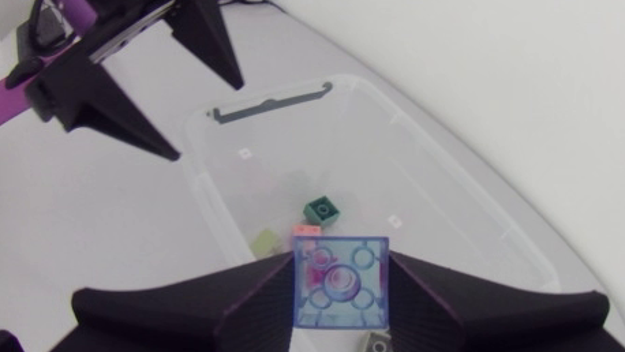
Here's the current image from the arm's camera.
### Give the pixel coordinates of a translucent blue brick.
<340, 283>

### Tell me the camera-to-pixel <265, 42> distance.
67.9 cm

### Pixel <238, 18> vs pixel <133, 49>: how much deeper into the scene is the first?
16.4 cm

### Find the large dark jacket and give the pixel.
This image doesn't seem to have a large dark jacket in it.

